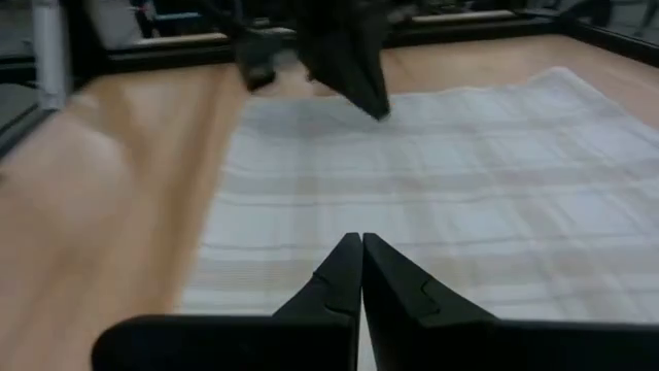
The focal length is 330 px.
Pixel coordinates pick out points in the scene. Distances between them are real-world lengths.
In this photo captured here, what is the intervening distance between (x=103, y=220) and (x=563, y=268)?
29.2 centimetres

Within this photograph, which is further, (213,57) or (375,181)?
(213,57)

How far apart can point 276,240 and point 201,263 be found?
0.046 m

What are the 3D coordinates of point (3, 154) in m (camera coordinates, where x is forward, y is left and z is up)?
(0.313, 0.309, 0.031)

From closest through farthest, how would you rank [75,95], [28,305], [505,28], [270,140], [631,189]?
[28,305]
[631,189]
[270,140]
[75,95]
[505,28]

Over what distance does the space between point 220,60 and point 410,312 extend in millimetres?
495

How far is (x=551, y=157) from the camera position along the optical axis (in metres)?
0.261

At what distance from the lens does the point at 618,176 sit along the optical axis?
23.8cm

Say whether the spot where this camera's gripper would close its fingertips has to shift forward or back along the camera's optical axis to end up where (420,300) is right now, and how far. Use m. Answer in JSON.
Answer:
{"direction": "back", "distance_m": 0.046}

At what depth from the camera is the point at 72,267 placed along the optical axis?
0.202 m

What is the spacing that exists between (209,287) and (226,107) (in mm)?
231

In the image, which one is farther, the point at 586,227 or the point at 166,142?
the point at 166,142

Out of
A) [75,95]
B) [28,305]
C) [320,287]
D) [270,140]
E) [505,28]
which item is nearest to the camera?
[320,287]

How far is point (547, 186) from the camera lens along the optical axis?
23.4 cm

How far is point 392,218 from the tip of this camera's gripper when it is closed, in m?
0.113

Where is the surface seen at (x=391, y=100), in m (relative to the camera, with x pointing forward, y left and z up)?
(0.353, -0.064, 0.091)

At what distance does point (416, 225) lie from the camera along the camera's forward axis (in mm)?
212

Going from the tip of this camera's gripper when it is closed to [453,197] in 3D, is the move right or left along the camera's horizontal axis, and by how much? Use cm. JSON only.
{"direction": "right", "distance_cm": 7.4}

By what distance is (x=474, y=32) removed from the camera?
532 mm

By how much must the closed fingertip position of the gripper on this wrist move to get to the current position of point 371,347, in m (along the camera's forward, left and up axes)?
(0.044, -0.008, -0.056)

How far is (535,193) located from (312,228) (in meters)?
0.155

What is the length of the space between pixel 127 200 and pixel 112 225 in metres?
0.026

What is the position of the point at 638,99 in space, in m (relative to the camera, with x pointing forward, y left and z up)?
(0.332, -0.308, 0.087)

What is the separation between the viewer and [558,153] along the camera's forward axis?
26.5cm

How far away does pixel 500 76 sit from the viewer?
39.3 cm

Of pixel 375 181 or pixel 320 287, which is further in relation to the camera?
pixel 375 181

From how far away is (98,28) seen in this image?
44.5cm
